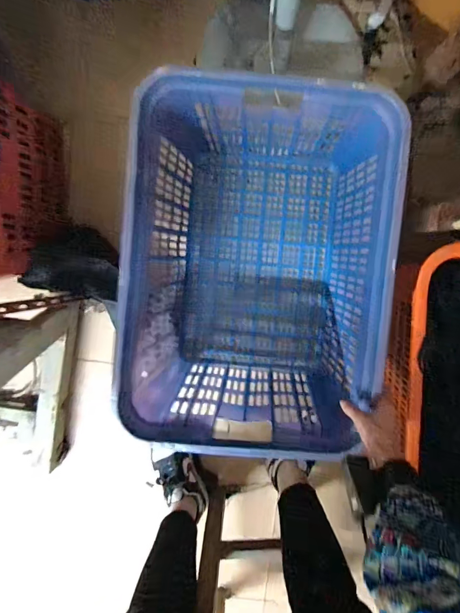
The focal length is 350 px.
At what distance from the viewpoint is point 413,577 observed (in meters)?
0.337

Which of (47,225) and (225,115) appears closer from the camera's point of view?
(225,115)

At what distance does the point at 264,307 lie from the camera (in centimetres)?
86.0

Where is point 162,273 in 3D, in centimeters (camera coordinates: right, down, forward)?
(-12.9, -7.1, 71.7)

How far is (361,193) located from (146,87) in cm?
41.6

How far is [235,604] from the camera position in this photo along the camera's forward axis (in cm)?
97.6

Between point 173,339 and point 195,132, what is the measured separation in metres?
0.469

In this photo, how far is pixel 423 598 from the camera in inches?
12.62

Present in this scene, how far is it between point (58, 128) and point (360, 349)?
2.510ft

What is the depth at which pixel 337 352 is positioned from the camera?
0.749 m

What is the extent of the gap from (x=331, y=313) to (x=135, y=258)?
17.95 inches

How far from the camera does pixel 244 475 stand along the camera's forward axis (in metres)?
0.936

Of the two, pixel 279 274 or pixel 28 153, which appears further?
pixel 279 274

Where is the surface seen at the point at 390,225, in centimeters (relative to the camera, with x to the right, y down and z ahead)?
(25.8, -13.0, 52.5)

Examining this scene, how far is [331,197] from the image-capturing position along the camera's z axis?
2.597 ft

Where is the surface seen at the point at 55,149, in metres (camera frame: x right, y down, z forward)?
(-0.365, -0.339, 0.756)

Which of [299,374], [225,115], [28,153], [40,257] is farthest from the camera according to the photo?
[299,374]

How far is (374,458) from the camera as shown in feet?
1.614

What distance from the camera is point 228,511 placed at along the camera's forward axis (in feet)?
2.999

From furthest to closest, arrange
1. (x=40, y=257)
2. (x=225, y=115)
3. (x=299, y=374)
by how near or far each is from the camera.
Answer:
(x=299, y=374) > (x=40, y=257) > (x=225, y=115)

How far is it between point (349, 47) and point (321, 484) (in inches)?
37.70

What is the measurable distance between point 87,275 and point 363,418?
644mm

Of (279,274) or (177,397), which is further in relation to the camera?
(279,274)
